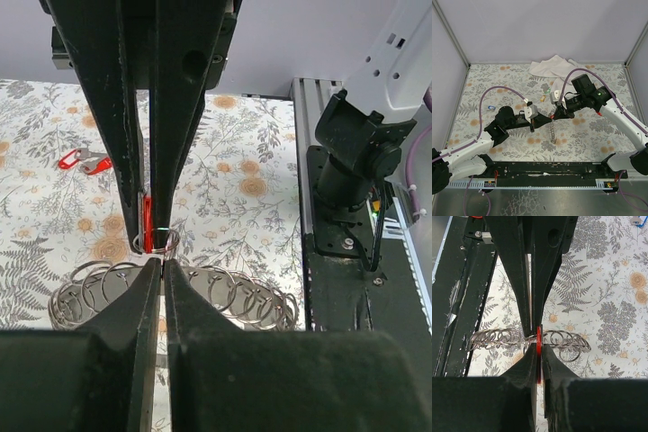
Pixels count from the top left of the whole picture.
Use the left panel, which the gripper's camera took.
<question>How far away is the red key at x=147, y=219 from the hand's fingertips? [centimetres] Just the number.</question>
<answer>2.3</answer>
